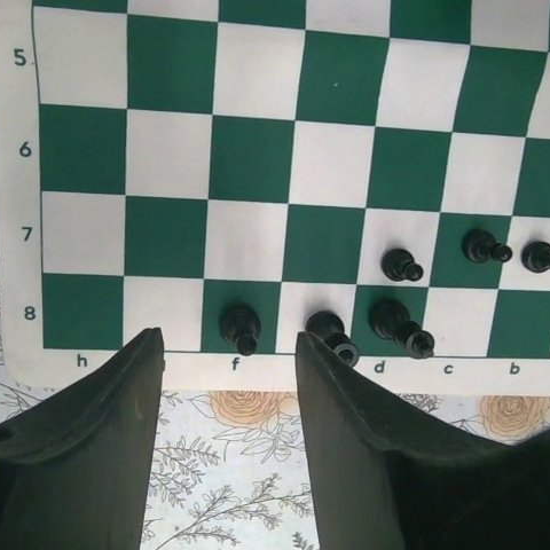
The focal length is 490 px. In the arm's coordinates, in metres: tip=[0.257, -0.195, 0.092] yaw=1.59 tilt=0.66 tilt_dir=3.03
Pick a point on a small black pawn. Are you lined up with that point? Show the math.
Small black pawn: pixel (241, 321)
Going straight down, the gripper lands at: (214, 280)
Offset right in the picture ~ 0.012 m
Offset up in the picture ~ -0.018 m
Picture right, in the arm's axes = (cos(yaw), sin(yaw)) = (cos(1.59), sin(1.59)) = (-0.019, 1.000)
Picture up, in the arm's axes = (-sin(yaw), cos(yaw)) = (-1.000, -0.019)
Move = offset right * picture right + offset up * picture up = 0.012 * (-0.019, 1.000) + (-0.018) * (-1.000, -0.019) = (0.018, 0.012) m
New position = tip + move = (0.257, -0.195) + (0.018, 0.012) = (0.275, -0.183) m
Length of the move = sqrt(0.018**2 + 0.012**2) = 0.022 m
Lined up (within 0.02 m)? 0.022 >= 0.02, so no
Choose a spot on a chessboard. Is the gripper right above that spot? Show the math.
Chessboard: pixel (248, 143)
Going straight down, the gripper lands at: (214, 280)
Offset right in the picture ~ 0.015 m
Offset up in the picture ~ 0.062 m
Picture right, in the arm's axes = (cos(yaw), sin(yaw)) = (cos(1.59), sin(1.59)) = (-0.019, 1.000)
Picture up, in the arm's axes = (-sin(yaw), cos(yaw)) = (-1.000, -0.019)
Move = offset right * picture right + offset up * picture up = 0.015 * (-0.019, 1.000) + 0.062 * (-1.000, -0.019) = (-0.062, 0.014) m
New position = tip + move = (0.257, -0.195) + (-0.062, 0.014) = (0.195, -0.181) m
Length of the move = sqrt((-0.062)**2 + 0.014**2) = 0.064 m
Lined up (within 0.02 m)? 0.064 >= 0.02, so no
